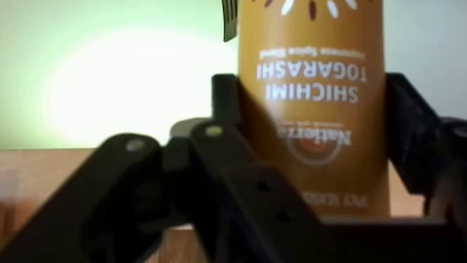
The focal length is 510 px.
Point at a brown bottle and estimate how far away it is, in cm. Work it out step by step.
Position in the image: (313, 27)
Endpoints: (238, 43), (383, 39)
Size in pixels = √((383 - 238)² + (43 - 39)²) = 145 px
Real size ≈ 4.4 cm
Distance = focal length · real size / size in pixels = 510 · 4.4 / 145 = 15.5 cm
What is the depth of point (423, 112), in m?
0.139
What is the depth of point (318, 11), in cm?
14.7
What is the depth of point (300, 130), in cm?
14.1
